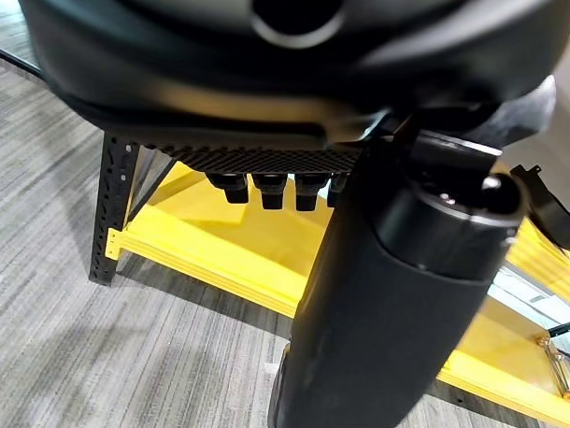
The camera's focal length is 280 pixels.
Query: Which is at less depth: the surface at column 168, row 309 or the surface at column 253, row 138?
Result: the surface at column 253, row 138
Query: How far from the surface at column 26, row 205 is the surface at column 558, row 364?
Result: It's about 1.861 m.
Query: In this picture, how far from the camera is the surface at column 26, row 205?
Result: Roughly 0.660 m from the viewpoint.
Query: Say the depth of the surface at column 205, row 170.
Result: Roughly 0.101 m.
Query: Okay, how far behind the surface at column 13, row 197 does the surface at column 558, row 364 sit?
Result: Roughly 0.421 m.
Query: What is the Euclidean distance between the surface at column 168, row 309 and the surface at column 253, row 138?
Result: My estimate is 0.706 m.
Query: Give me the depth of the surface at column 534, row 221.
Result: 0.496 m.
